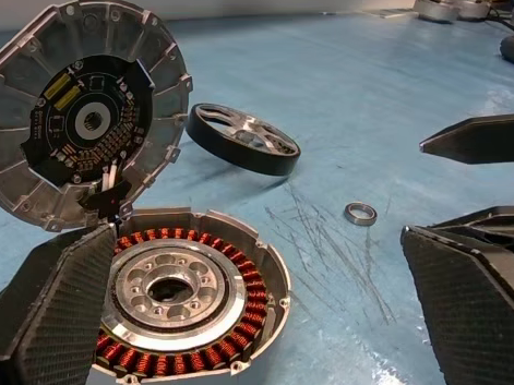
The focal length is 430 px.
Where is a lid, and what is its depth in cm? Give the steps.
Location: (81, 103)
Edge pixels: (1, 205), (159, 19)
Size in pixels = √((159 − 1)² + (205 − 19)²) = 244 px
Actual size ≈ 9.0 cm
Distance = focal length × actual size / size in pixels = 430 × 9.0 / 244 = 15.9 cm
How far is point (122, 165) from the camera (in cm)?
18.6
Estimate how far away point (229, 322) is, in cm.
15.8
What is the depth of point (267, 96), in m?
0.454
